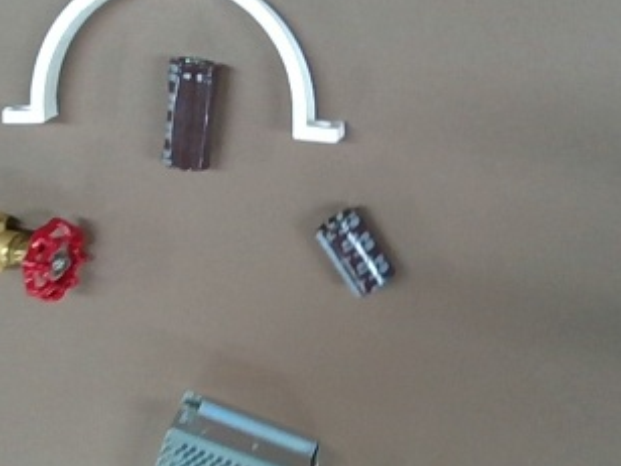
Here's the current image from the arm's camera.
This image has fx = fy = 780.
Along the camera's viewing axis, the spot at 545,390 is 19.7 inches out.
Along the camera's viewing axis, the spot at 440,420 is 20.2 inches out.
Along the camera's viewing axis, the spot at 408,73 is 17.8 inches out.
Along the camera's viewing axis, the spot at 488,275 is 19.0 inches out.
